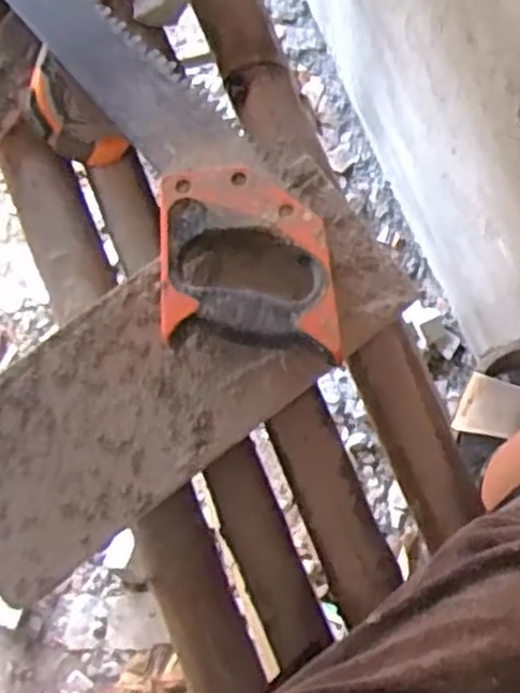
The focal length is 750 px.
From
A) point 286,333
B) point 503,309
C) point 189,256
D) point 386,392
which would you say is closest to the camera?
point 286,333

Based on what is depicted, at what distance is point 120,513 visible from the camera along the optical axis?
53.2cm

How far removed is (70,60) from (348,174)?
1.813m

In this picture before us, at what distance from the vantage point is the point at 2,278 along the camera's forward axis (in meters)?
2.508

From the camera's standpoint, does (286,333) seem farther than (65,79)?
No

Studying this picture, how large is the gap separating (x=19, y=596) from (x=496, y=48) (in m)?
0.800

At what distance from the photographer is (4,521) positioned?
53.9 cm

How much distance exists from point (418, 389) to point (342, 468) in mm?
84

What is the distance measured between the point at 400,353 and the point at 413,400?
37 millimetres

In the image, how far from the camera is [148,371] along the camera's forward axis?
530 mm

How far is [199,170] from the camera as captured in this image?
20.45 inches

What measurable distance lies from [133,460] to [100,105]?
251 millimetres

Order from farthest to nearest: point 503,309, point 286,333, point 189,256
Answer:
point 503,309 > point 189,256 > point 286,333

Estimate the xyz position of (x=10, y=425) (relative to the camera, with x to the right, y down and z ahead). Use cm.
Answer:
(-16.5, 4.9, 54.2)

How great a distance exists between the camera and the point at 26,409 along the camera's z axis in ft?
1.773

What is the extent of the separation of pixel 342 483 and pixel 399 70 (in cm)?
113.7

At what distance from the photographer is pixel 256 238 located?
0.525 m

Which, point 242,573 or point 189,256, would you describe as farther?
point 242,573

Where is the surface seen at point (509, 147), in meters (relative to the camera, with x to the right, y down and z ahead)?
(0.359, -0.285, 1.023)

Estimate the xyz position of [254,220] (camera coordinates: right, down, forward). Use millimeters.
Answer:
(-3, -85, 501)

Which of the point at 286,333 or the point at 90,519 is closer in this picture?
the point at 286,333

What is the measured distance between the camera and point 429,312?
225.4 cm

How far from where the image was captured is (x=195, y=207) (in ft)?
1.662
